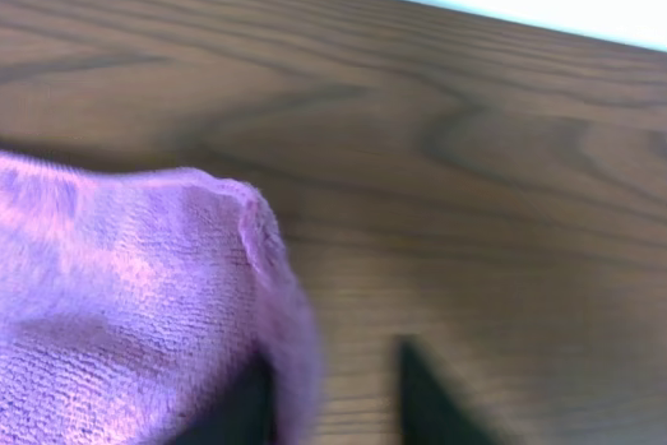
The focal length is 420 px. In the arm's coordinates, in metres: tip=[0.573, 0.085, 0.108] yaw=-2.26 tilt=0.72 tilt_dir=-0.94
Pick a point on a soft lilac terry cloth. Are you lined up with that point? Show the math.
Soft lilac terry cloth: pixel (116, 291)
Going straight down, the gripper lands at: (288, 343)
Error right in the picture ≈ -0.077 m
Error up in the picture ≈ 0.023 m
Picture right, in the arm's axes = (cos(yaw), sin(yaw)) = (cos(-2.26), sin(-2.26)) = (-0.636, -0.772)
Picture up, in the arm's axes = (-sin(yaw), cos(yaw)) = (0.772, -0.636)
Move = error right × picture right + error up × picture up = -0.077 × (-0.636, -0.772) + 0.023 × (0.772, -0.636) = (0.067, 0.045) m
Target = tip + move = (0.573, 0.085) + (0.067, 0.045) = (0.640, 0.130) m
Distance to move = √(0.067² + 0.045²) = 0.081 m
Lined up (within 0.02 m)? 0.081 ≥ 0.02, so no
